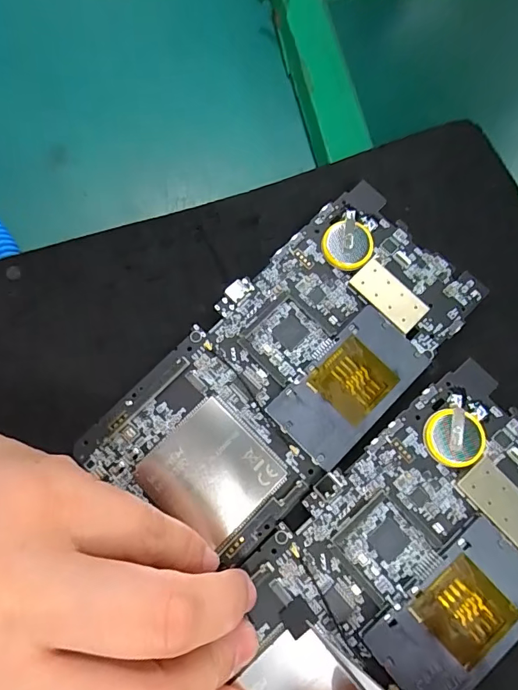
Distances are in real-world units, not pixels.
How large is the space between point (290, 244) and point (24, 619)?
0.142m

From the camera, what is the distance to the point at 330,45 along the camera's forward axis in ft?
0.741

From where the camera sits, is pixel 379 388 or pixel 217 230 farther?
pixel 217 230

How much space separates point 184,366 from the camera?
0.164 m

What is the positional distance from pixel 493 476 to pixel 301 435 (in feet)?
0.218

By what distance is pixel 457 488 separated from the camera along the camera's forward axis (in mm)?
152

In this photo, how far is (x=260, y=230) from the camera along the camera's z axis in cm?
18.6

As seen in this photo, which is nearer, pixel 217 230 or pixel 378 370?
pixel 378 370

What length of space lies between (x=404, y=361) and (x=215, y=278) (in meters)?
0.082

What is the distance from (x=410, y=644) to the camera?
0.456 ft

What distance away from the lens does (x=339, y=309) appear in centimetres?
16.9

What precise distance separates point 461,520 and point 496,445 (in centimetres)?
2.9

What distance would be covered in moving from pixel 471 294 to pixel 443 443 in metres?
0.059

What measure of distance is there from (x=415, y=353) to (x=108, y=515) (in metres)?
0.118

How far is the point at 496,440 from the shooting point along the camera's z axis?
15.4cm

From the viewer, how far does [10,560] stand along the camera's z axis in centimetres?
9.7

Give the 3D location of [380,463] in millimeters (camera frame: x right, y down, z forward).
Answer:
(44, 43, 156)

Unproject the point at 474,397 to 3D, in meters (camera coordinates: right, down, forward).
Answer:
(0.078, 0.019, 0.158)

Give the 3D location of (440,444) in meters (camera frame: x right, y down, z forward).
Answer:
(0.064, 0.035, 0.154)

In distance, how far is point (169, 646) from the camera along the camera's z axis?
101mm

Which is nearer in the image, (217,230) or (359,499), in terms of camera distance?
(359,499)
